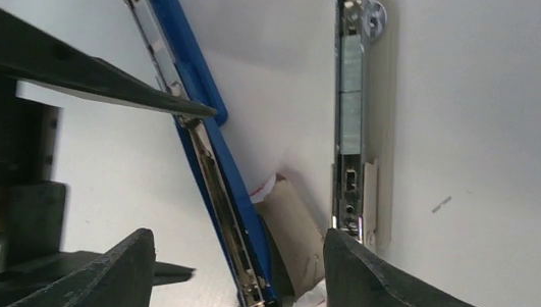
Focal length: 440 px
**Question:** Depth reading at the surface at (394, 260) in millimeters? Leave out the unit.
**Answer:** 251

**Question:** What's the camera's distance to the surface at (363, 272) in millimeters? Leave out the unit.
**Answer:** 102

**Question:** From the camera's point of view, is the surface at (489, 124) or the surface at (216, 282) farther away?
**Answer:** surface at (216, 282)

**Question:** In terms of distance to the camera, which is greater: the surface at (73, 209) or the surface at (375, 237)?
**Answer:** surface at (73, 209)

**Question:** How far apart are the surface at (394, 260) and the surface at (489, 124) in real space, point to point in millimeters? Leave out the unit.
**Answer:** 89

**Question:** Less than 150 mm from the camera: is that where the surface at (284, 225) is? (Y/N)
**Answer:** N.

